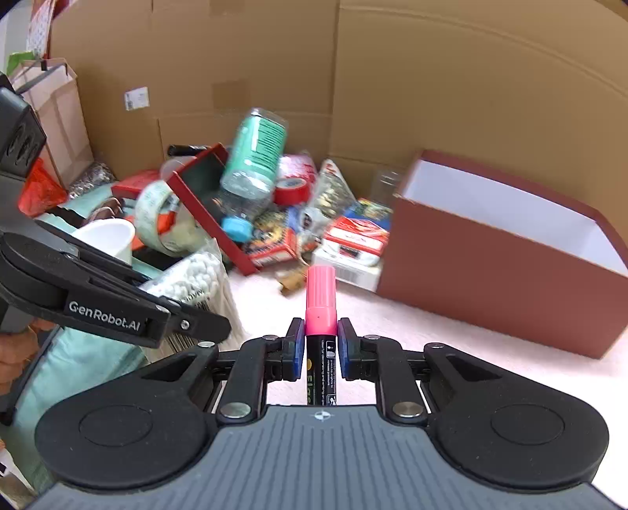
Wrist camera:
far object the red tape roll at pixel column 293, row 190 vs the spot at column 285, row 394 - The red tape roll at pixel column 293, row 190.
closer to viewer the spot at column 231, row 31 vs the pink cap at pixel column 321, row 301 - The pink cap at pixel column 321, row 301.
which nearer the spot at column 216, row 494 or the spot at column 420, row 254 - The spot at column 216, row 494.
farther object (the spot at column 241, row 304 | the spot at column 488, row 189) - The spot at column 488, row 189.
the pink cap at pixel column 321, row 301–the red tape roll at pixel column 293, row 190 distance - 199 millimetres.
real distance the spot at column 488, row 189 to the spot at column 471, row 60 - 178 millimetres.
